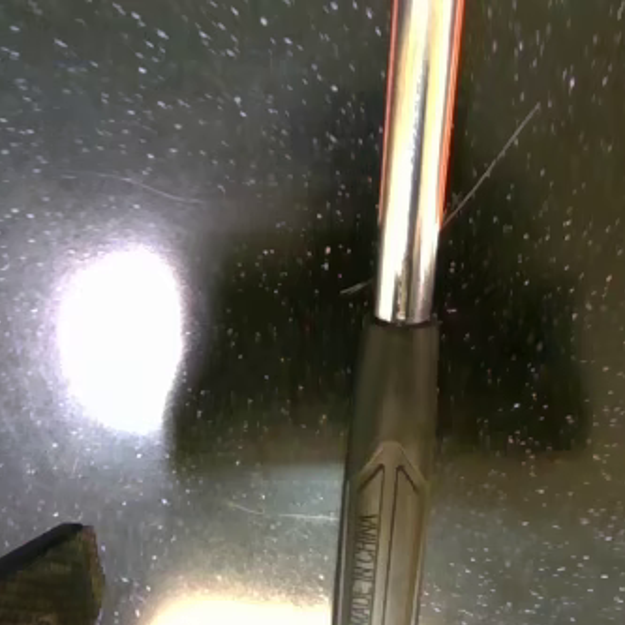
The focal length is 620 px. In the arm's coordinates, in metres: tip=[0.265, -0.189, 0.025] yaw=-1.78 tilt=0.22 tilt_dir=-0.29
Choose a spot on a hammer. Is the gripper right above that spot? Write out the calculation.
Hammer: pixel (411, 188)
Going straight down, the gripper lands at: (380, 500)
Error right in the image ≈ 0.004 m
Error up in the image ≈ 0.053 m
Image right, in the arm's axes = (cos(yaw), sin(yaw)) = (cos(-1.78), sin(-1.78)) = (-0.208, -0.978)
Image up, in the arm's axes = (-sin(yaw), cos(yaw)) = (0.978, -0.208)
Move = error right × image right + error up × image up = 0.004 × (-0.208, -0.978) + 0.053 × (0.978, -0.208) = (0.051, -0.015) m
New position = tip + move = (0.265, -0.189) + (0.051, -0.015) = (0.316, -0.204) m
Distance to move = √(0.051² + (-0.015)²) = 0.053 m
Lined up (within 0.02 m)? 0.053 ≥ 0.02, so no
